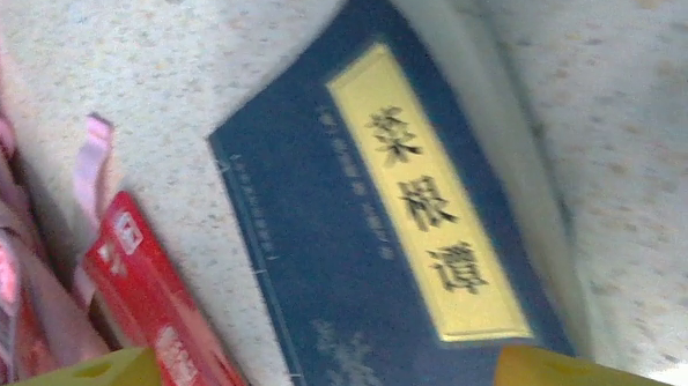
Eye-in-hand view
Operator: If this image loads line by line from the top down, which of the book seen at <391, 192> or the red packet seen at <149, 302> appears on screen first?
Robot: the book
Operator: If the red packet seen at <149, 302> is ranked as more distant from the camera than the book, is that ranking wrong or correct?
Robot: correct
Operator: Suppose a calibration error shifted a marker from the book to the red packet seen at <149, 302>. In which direction is the shift, left or right?
Robot: left
Operator: If depth keying removed only the more distant of the red packet seen at <149, 302> and the book, would the book stay in the picture?
Robot: yes
Operator: Which side edge of the image does the book fail to be nearer to than the red packet seen at <149, 302>, left or right?
Robot: left
Operator: Going by the picture, should the bag seen at <19, 327> be shifted right or left to make it less off-centre?
Robot: right
